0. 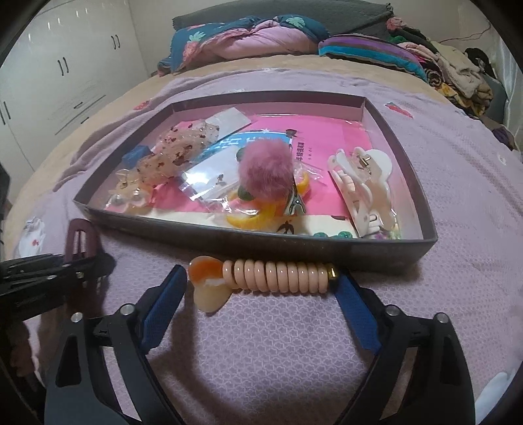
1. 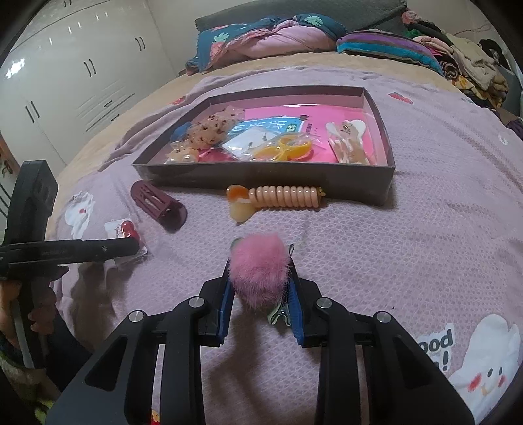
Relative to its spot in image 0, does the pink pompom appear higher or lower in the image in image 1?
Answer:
Lower.
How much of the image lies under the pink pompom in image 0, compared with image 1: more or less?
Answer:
More.
